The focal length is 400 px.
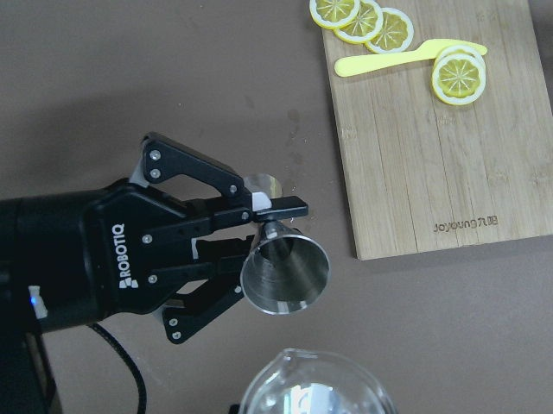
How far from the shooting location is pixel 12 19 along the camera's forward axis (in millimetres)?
495

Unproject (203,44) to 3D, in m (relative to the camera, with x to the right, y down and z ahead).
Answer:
(-0.090, -0.196, 0.483)

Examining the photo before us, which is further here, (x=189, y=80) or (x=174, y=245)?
(x=189, y=80)

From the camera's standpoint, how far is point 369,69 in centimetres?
44.8

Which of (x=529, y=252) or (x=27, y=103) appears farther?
(x=27, y=103)

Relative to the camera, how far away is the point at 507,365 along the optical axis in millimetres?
440

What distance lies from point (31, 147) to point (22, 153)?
13 mm

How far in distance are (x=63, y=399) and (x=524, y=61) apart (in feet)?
2.124

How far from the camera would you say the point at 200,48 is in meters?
0.483

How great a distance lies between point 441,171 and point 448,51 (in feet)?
0.437

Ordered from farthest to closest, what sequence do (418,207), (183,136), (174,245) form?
(183,136) > (418,207) > (174,245)

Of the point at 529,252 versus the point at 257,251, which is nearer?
the point at 257,251

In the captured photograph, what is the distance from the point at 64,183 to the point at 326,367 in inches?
15.72

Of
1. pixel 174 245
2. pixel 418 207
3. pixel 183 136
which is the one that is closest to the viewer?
pixel 174 245

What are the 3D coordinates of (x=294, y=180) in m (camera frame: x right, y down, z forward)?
(0.019, -0.029, 0.466)

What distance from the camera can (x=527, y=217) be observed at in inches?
17.14

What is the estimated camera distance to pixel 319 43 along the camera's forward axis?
1.569 ft

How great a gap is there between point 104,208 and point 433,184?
0.355 m

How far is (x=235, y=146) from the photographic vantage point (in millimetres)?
471

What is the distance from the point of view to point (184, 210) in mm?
217

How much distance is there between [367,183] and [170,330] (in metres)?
0.284

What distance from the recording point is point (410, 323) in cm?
44.7

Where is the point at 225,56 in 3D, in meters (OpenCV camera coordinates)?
(-0.063, -0.180, 0.481)
